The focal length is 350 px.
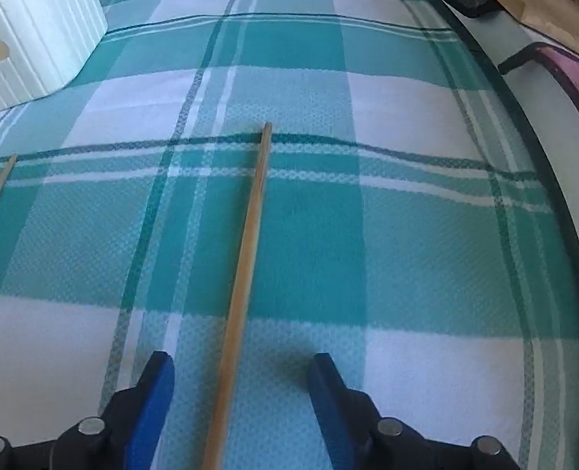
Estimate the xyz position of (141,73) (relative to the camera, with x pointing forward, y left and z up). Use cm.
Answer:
(21.6, 10.2, 12.1)

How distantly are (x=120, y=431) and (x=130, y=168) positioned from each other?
140 mm

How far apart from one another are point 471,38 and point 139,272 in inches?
12.76

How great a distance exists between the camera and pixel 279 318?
13.0 centimetres

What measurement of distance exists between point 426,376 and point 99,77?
11.08 inches

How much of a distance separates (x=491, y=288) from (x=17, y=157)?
11.23 inches

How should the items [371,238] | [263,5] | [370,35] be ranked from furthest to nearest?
[263,5] > [370,35] > [371,238]

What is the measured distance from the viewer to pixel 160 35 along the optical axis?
24.6 centimetres

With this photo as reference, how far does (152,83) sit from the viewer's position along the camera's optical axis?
0.684 ft

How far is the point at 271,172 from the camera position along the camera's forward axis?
167 millimetres

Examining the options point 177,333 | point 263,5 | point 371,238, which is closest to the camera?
point 177,333

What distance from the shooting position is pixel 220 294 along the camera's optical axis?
13.5cm

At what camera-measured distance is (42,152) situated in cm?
17.7

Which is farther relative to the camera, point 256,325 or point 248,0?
point 248,0

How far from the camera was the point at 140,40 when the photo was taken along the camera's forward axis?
244 mm

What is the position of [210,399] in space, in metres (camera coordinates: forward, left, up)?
(0.115, 0.028, -0.060)

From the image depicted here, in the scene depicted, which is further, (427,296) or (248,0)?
(248,0)

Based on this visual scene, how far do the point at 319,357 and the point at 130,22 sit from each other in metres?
0.337

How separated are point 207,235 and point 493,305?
13.2cm

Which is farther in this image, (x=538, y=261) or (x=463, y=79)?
(x=463, y=79)

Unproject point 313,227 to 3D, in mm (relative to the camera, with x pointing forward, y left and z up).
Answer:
(152, -11, 3)

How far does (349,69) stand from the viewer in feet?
0.709

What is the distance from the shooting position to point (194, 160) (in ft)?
0.560
